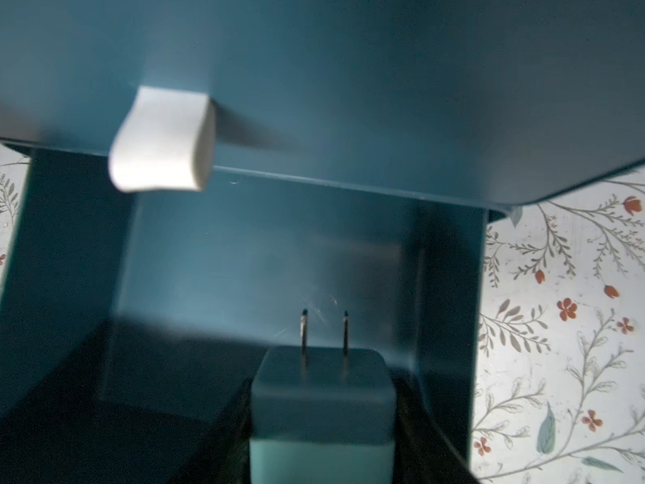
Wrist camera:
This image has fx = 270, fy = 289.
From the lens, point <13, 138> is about 9.7 cm away.
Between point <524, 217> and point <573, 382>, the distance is 12.8 cm.
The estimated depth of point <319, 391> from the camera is 7.1 cm.
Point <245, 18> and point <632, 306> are 32.6 cm apart.
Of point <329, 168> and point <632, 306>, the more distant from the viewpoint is point <632, 306>.
